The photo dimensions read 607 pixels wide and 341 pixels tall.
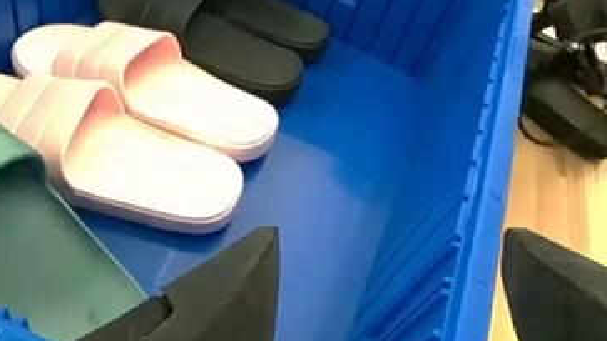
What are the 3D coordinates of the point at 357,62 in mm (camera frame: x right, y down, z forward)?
(62, -123, 614)

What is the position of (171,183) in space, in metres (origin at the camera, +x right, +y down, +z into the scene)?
(-0.103, 0.010, 0.435)

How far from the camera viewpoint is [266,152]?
50.2 centimetres

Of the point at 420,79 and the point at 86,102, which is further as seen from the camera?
the point at 420,79

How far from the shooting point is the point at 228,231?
449mm

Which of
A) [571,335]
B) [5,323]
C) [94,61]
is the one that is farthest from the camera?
[94,61]

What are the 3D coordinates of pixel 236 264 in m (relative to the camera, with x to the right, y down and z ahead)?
(-0.010, 0.015, 0.087)

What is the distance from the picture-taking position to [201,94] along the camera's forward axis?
1.604 feet

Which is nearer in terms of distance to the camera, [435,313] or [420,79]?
[435,313]

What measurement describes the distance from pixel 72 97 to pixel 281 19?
10.15 inches

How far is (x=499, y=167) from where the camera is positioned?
315 millimetres

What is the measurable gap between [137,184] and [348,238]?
0.179 meters

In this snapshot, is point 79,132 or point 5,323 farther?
point 79,132

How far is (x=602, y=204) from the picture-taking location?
0.583 meters

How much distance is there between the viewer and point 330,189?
0.497 metres

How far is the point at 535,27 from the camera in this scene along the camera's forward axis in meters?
0.672

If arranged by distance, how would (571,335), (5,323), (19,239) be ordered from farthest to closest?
(19,239) > (5,323) > (571,335)

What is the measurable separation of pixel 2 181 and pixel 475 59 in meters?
0.370

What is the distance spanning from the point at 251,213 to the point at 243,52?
18.4 centimetres

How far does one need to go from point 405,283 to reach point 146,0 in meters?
0.407

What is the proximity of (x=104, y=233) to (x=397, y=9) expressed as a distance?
1.261ft

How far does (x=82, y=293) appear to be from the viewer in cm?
33.9

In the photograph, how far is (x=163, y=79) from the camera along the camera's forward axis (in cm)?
48.7
